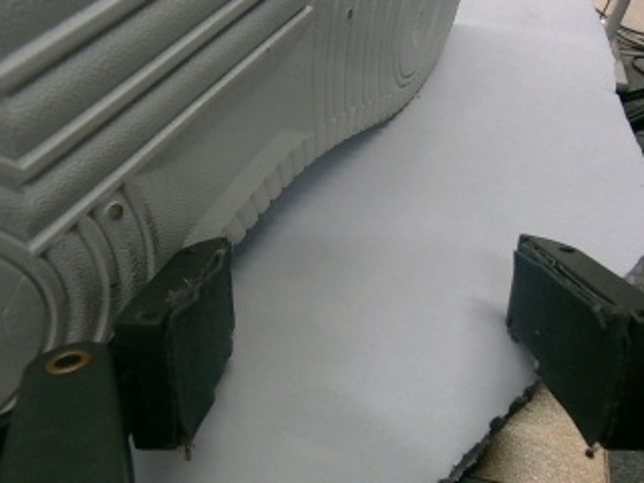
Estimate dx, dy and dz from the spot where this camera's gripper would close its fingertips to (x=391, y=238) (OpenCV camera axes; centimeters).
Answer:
(0.8, -0.7, 1.5)

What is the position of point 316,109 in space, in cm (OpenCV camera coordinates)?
(-0.1, -3.7, 12.3)

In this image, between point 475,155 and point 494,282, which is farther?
point 475,155

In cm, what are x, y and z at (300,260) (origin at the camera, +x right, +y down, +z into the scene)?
(-0.6, 0.5, 12.3)

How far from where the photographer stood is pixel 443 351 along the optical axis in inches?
4.06

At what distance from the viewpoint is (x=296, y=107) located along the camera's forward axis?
11.6 cm

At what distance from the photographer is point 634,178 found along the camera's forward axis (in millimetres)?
139

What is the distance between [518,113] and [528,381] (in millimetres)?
109

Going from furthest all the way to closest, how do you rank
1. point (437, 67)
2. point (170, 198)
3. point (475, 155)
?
point (437, 67) → point (475, 155) → point (170, 198)

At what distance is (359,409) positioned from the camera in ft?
0.312

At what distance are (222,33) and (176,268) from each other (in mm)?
47

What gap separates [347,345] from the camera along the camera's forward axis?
105mm

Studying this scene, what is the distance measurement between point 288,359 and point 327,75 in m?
0.076

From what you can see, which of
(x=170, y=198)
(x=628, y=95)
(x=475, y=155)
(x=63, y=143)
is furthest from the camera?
(x=628, y=95)

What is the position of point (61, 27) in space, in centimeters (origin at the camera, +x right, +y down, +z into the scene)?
(-3.7, -3.0, 6.3)

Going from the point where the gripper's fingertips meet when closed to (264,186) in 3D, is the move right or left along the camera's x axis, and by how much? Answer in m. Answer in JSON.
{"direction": "left", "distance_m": 0.027}

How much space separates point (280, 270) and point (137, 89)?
6.1cm

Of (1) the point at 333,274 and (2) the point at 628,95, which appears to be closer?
(1) the point at 333,274

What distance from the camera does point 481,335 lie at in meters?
0.105

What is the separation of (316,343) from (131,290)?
45 mm

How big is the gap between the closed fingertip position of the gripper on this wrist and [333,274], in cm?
1.2

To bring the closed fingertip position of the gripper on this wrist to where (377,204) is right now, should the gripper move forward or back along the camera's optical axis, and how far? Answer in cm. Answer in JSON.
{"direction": "forward", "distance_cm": 2.4}

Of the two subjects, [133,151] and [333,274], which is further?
[333,274]

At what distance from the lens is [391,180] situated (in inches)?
5.64

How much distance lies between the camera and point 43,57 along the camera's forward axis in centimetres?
6.1

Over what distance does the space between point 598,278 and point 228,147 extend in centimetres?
7.9

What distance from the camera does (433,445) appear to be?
90mm
